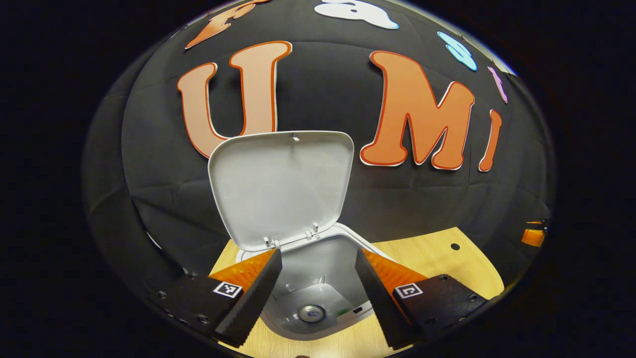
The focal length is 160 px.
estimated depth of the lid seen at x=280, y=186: 23.3 centimeters
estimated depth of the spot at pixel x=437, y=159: 36.9 centimeters
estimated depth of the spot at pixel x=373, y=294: 8.3 centimeters
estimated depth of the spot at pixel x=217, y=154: 15.5 centimeters
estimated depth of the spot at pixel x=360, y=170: 38.9 centimeters
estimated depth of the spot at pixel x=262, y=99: 27.8 centimeters
